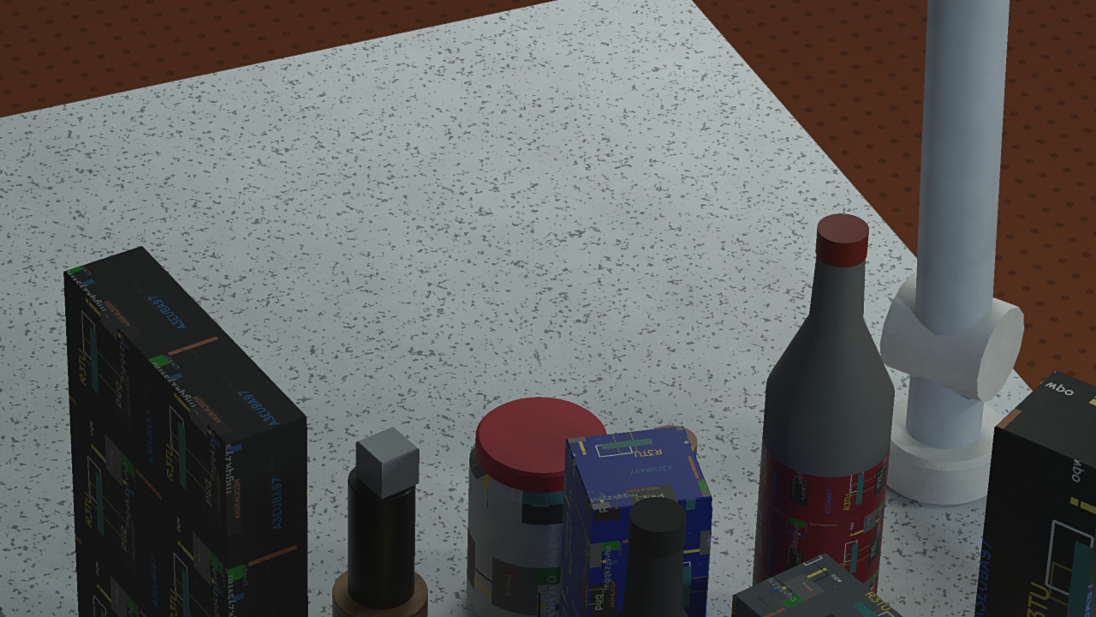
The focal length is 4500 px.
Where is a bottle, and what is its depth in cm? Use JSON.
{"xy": [827, 424], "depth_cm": 261.6}
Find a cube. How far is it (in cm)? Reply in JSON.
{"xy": [387, 463], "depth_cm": 261.2}
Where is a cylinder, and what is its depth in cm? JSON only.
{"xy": [380, 546], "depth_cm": 264.6}
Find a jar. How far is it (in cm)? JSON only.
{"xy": [520, 505], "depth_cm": 268.4}
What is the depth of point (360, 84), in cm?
324.9
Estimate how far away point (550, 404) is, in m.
2.73
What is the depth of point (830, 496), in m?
2.65
